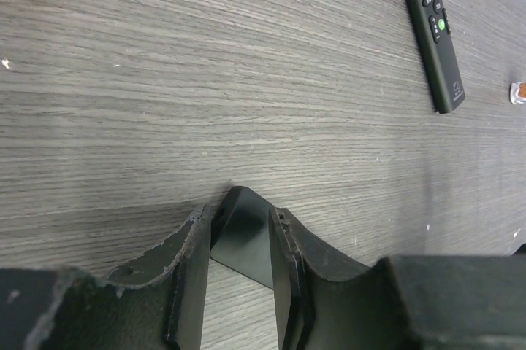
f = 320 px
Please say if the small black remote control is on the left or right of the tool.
Right, I think.
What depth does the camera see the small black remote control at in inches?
Looks like 10 inches.
